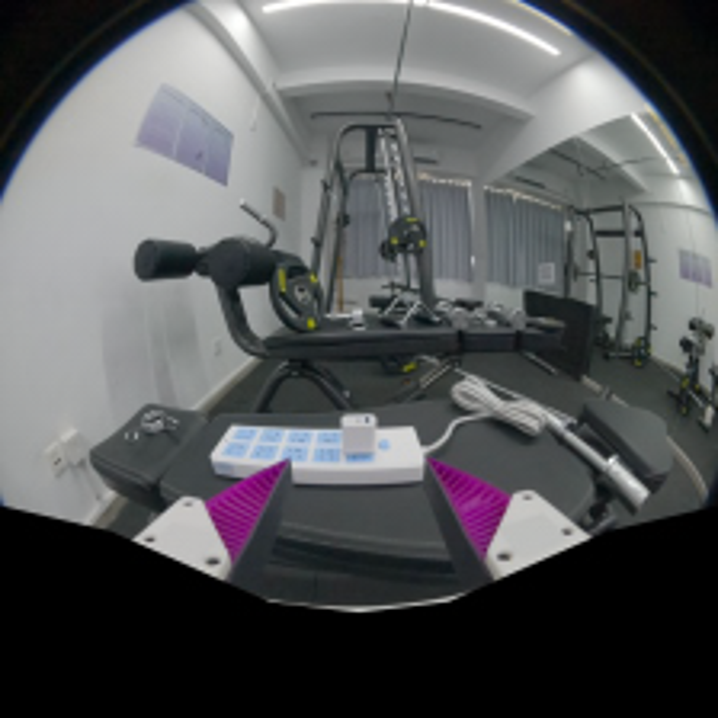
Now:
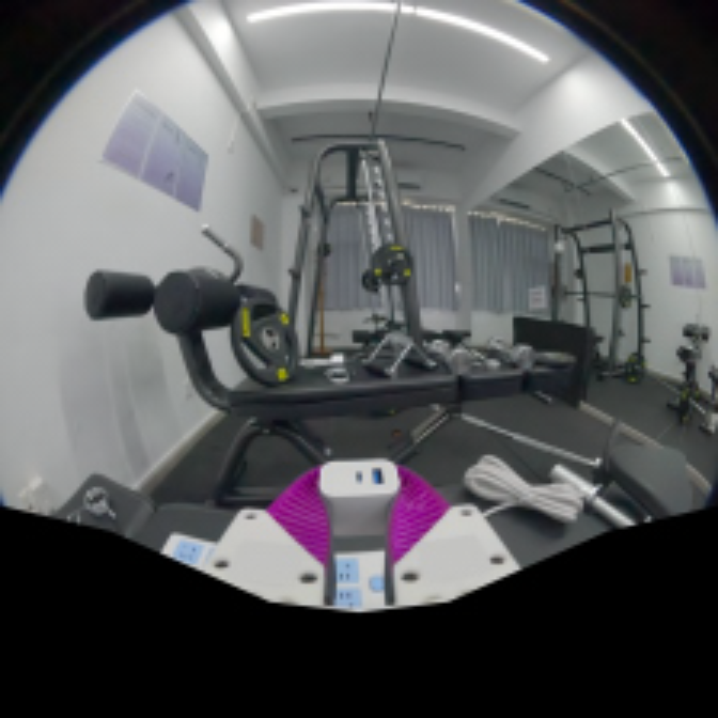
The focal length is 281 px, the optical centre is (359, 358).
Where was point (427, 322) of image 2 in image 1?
[441, 290]
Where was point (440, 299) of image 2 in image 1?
[456, 271]
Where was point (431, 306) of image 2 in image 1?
[446, 276]
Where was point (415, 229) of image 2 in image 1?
[432, 201]
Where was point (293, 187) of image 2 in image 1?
[312, 160]
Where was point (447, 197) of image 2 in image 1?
[463, 172]
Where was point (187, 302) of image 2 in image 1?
[238, 262]
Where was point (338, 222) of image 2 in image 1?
[357, 194]
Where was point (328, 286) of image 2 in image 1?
[347, 255]
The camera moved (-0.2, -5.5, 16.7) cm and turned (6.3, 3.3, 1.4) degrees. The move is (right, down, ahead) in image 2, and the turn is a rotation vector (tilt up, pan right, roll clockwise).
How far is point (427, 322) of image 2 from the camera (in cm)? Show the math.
Match in image 1: (441, 290)
Lens distortion: small
With the camera's turn undone = (441, 290) rotated by (-6.3, -3.3, -1.4) degrees = (421, 321)
Parallax in x = 421 - 427 = -6 px, too small to triangulate
Estimated depth ≈ 453.5 cm
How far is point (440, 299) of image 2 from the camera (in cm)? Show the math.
Match in image 1: (456, 271)
Lens distortion: too large to triangulate
Estimated depth ≈ 447.3 cm
